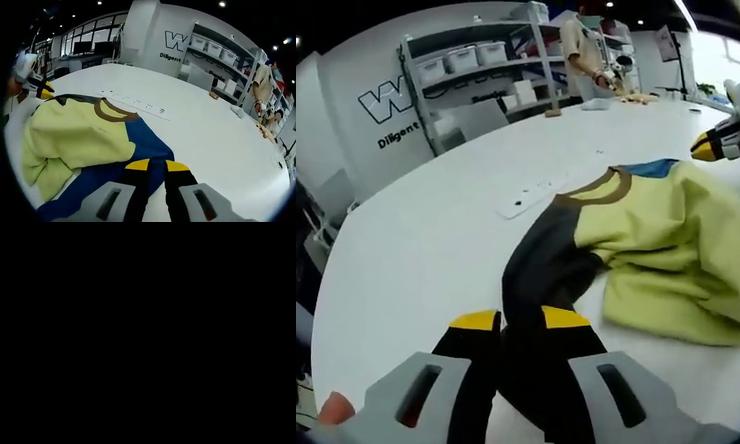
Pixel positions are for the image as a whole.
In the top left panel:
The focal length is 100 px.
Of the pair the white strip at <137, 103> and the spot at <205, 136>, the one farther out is the white strip at <137, 103>.
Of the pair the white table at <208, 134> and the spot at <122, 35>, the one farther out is the spot at <122, 35>.
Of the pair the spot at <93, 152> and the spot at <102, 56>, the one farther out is the spot at <102, 56>.
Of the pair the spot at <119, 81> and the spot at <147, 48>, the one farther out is the spot at <147, 48>.
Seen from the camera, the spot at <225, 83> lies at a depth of 1.533 m.
